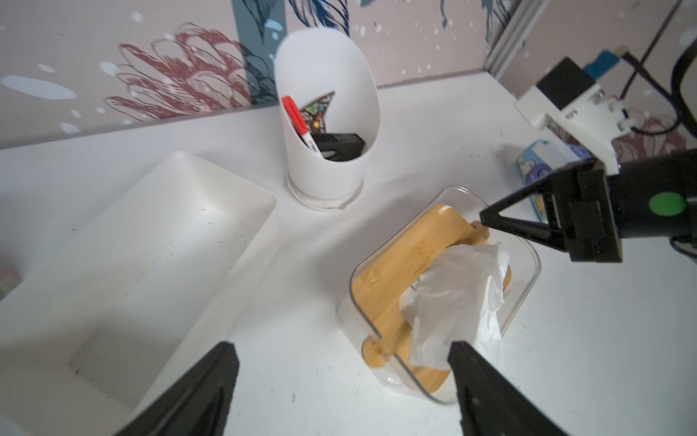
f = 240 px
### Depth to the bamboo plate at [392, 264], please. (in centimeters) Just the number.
23.7

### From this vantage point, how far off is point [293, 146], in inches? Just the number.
11.1

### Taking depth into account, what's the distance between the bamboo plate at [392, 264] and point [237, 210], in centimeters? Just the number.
20.9

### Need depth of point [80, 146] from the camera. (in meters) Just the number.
0.358

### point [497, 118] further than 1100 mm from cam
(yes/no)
No

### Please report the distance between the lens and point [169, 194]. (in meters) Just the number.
0.276

